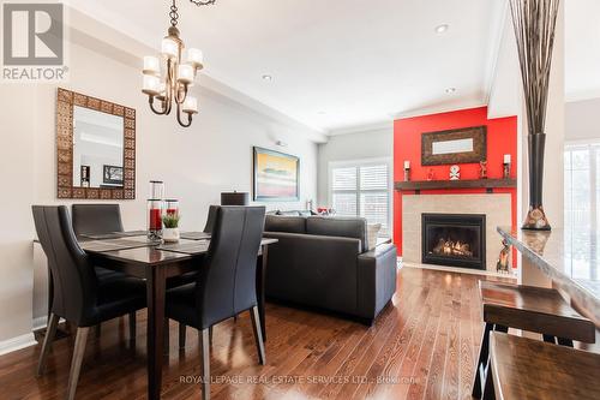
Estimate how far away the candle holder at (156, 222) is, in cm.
214.5
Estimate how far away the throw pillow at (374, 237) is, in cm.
277.3
